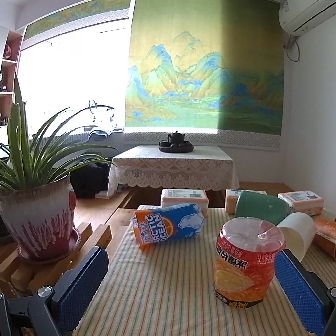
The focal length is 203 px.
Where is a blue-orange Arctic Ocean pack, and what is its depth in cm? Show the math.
Position in the image: (169, 224)
Endpoints: (165, 207), (172, 239)
Span in the image = √((172 − 165)² + (239 − 207)²) = 33 px
Physical span ≈ 5.8 cm
Depth = focal length × physical span ÷ span in the image = 203 × 5.8 ÷ 33 = 35.7 cm
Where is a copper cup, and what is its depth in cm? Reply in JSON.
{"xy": [333, 237], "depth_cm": 29.7}
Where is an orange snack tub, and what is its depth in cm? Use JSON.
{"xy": [244, 262], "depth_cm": 20.1}
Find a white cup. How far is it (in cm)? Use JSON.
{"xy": [297, 232], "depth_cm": 27.8}
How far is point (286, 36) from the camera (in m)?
1.404
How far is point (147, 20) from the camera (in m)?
1.368
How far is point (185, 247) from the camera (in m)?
0.360
